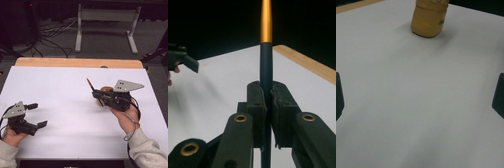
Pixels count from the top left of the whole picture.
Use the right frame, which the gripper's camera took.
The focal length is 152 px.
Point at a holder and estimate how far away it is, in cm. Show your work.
Pixel: (428, 18)
Opposite edges: (413, 13), (444, 20)
Apparent size = sqrt((444 - 413)^2 + (20 - 13)^2) = 32 px
Physical size: about 6.8 cm
Distance from the camera = focal length * physical size / apparent size = 152 * 6.8 / 32 = 32.3 cm
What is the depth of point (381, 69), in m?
0.253
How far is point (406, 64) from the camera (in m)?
0.269
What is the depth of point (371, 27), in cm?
37.5
